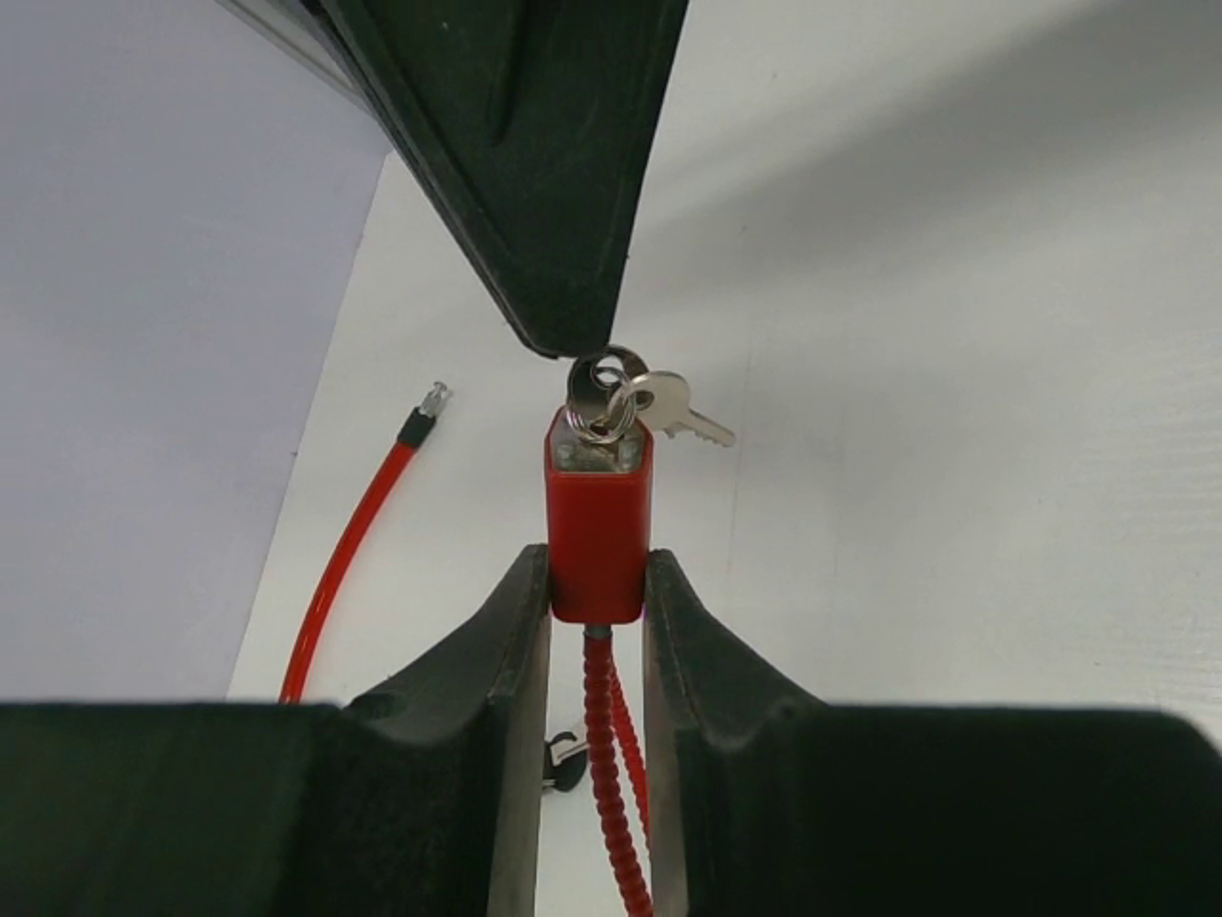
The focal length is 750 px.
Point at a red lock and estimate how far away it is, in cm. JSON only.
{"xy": [600, 486], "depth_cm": 12.0}
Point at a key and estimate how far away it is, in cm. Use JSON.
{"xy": [663, 392], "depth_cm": 12.8}
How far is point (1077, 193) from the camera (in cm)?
26.2
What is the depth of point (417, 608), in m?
0.447
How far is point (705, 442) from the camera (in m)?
0.339
